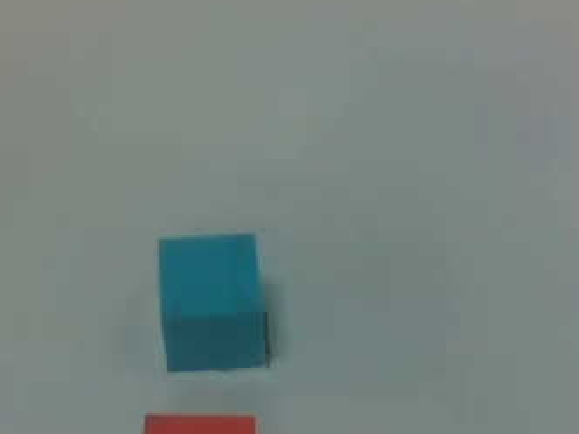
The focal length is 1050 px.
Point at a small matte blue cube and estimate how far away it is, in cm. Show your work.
Pixel: (211, 302)
Endpoints: (208, 236), (216, 368)
Size in the image = √((216 − 208)² + (368 − 236)²) = 132 px
Real size ≈ 5.5 cm
Distance from the camera = focal length × real size ÷ size in the image = 1050 × 5.5 ÷ 132 = 43.8 cm
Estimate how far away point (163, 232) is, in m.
0.493
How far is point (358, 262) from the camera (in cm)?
47.8
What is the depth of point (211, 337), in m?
0.424
